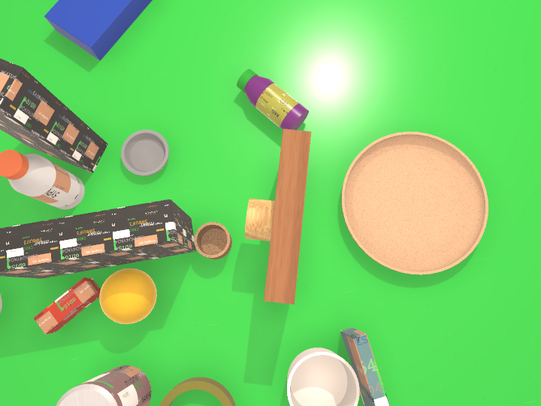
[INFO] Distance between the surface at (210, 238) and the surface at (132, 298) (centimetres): 12.6cm
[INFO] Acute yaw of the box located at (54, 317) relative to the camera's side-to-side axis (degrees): 40 degrees
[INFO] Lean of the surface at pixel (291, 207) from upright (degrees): 90 degrees
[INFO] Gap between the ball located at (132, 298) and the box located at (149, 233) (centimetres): 1.0cm
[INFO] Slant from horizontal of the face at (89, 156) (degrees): 90 degrees
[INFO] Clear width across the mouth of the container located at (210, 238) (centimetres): 3.8cm
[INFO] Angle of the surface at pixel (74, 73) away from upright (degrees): 90 degrees
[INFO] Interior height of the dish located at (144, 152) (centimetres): 1.1cm
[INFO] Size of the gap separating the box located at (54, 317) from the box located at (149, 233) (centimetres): 1.1cm
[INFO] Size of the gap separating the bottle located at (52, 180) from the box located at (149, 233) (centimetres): 4.1cm
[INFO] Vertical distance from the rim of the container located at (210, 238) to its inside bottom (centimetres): 2.9cm
